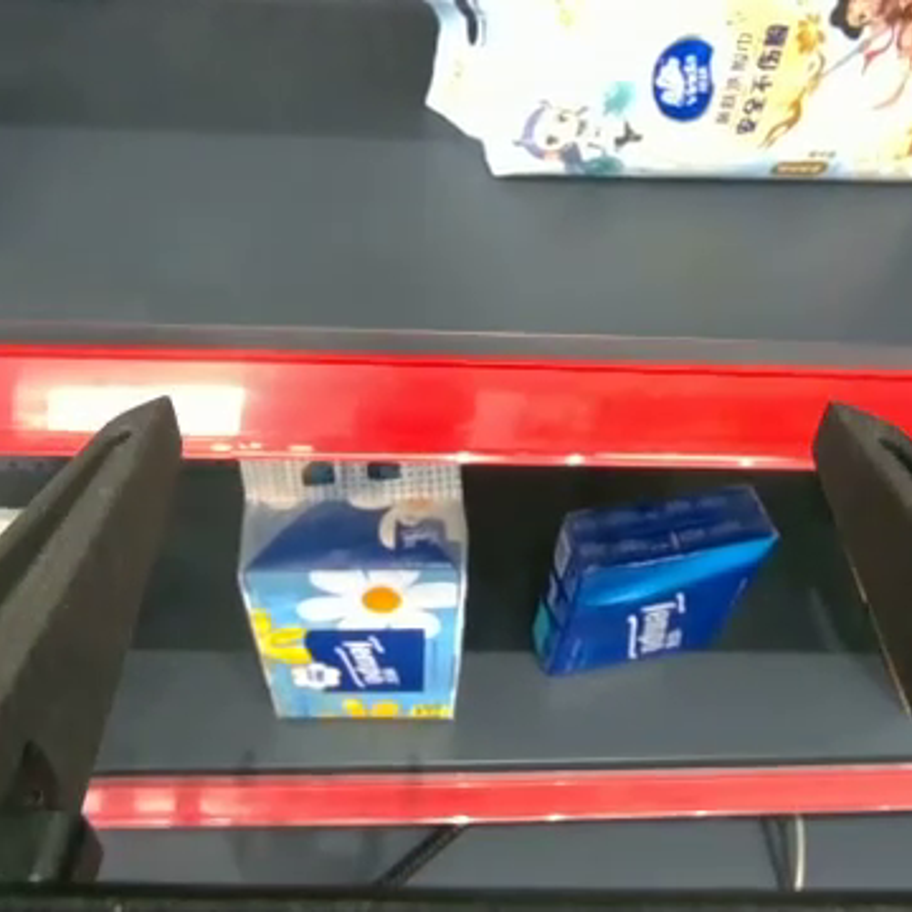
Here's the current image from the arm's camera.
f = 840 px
- If I put my fingers on the right side of the white tissue cube at 353,621, from the camera's view, are they between the white tissue cube at 353,621 and the blue pack?
= yes
- In the camera view, does sliding the white tissue cube at 353,621 toward the blue pack mean moving it left or right?
= right
